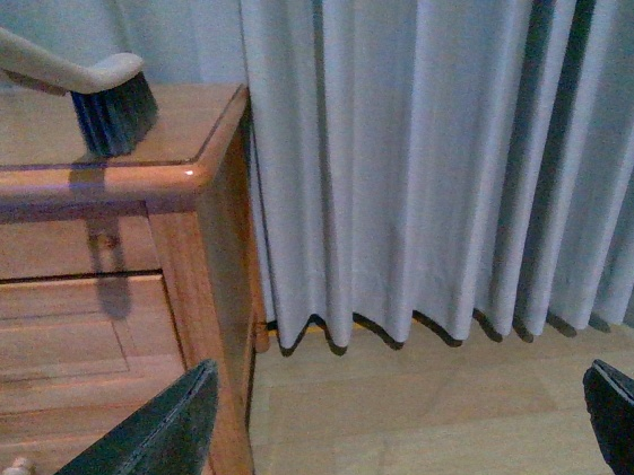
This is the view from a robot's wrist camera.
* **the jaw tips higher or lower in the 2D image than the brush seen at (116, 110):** Lower
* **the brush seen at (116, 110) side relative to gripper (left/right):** Left
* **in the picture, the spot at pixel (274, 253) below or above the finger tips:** Above
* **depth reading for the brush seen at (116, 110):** 0.381 meters
